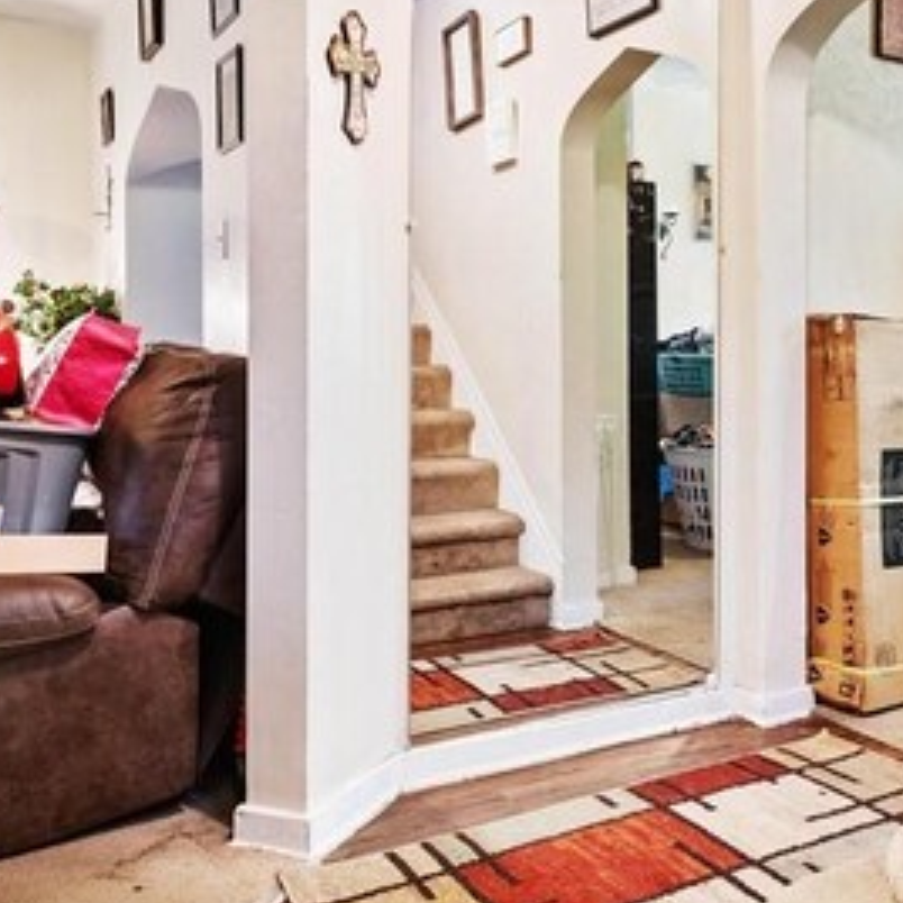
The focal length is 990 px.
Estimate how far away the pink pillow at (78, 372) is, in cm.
252.1
